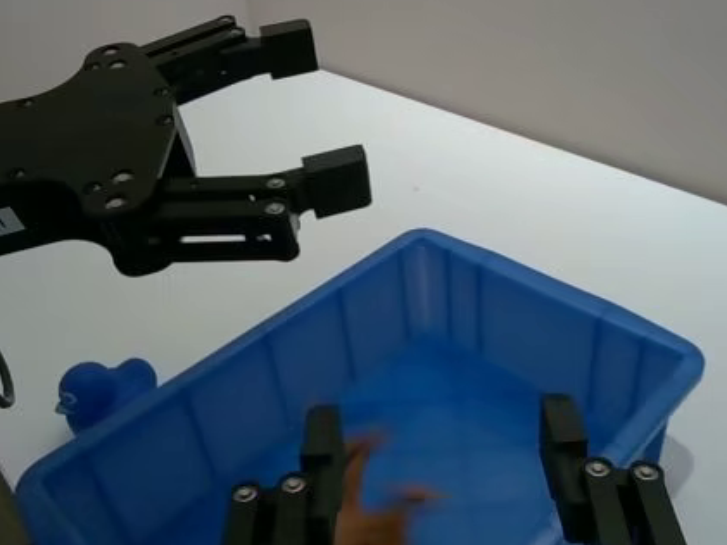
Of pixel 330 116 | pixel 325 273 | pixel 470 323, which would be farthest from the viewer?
pixel 330 116

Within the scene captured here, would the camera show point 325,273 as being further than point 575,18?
No

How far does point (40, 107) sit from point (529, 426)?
26.8 cm

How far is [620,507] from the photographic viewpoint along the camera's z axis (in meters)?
0.137

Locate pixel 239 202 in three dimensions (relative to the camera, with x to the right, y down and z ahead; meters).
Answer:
(-0.034, -0.020, 0.194)

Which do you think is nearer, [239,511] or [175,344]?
[239,511]

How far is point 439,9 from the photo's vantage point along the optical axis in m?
0.654

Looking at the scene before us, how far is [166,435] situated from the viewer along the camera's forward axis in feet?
1.029

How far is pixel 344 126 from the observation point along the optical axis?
0.694 meters

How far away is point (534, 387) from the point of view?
14.75 inches

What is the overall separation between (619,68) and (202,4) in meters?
0.557

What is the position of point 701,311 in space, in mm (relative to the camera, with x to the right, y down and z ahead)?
(215, 25, 416)

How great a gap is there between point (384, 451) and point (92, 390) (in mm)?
154

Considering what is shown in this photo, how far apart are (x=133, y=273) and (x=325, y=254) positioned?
32.2 centimetres

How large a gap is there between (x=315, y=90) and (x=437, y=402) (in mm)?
496

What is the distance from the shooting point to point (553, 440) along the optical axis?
0.155m

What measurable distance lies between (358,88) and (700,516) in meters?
0.585

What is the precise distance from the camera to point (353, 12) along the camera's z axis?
2.475 feet

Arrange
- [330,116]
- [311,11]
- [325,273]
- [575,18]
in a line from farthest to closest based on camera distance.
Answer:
1. [311,11]
2. [330,116]
3. [575,18]
4. [325,273]

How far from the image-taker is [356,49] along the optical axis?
30.73 inches

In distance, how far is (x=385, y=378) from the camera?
15.42 inches

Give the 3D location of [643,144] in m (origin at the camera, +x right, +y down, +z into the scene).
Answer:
(0.235, -0.108, 0.551)

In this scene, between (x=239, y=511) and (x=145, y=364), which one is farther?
(x=145, y=364)
